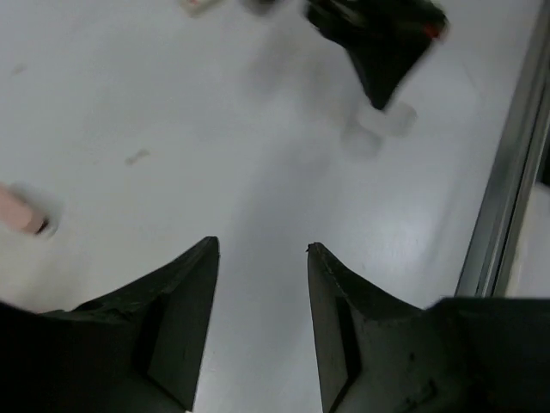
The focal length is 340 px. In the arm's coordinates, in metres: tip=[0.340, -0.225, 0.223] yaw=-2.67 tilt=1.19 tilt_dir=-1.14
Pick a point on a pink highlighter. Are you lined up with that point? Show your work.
Pink highlighter: at (20, 217)
Where the gripper would land if lowered vertically: (244, 286)
Offset right in the image ~ -0.206 m
Offset up in the image ~ 0.052 m
Image right, in the arm's axes = (cos(yaw), sin(yaw)) = (cos(-2.67), sin(-2.67)) = (-0.891, -0.454)
Image up, in the arm's axes = (-sin(yaw), cos(yaw)) = (0.454, -0.891)
Move = offset right * image right + offset up * image up = -0.206 * (-0.891, -0.454) + 0.052 * (0.454, -0.891) = (0.207, 0.047) m
New position = tip + move = (0.340, -0.225) + (0.207, 0.047) = (0.547, -0.178) m
Distance to move = sqrt(0.207**2 + 0.047**2) = 0.212 m
Lined up (within 0.02 m)? 0.212 >= 0.02, so no
